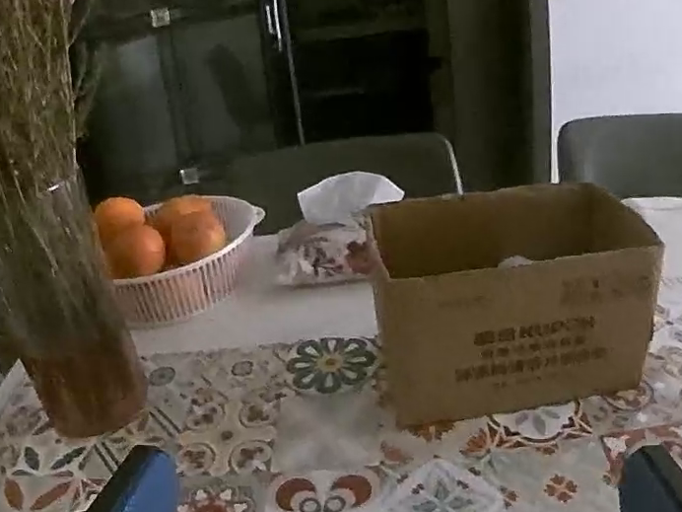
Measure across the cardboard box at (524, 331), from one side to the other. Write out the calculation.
Physical size ~ 21.0 cm
Opposite edges: (500, 189), (537, 408)
Size in pixels = sqrt((537 - 500)**2 + (408 - 189)**2) = 222 px
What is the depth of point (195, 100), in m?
1.692
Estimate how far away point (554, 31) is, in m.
1.538
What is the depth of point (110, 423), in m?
0.538
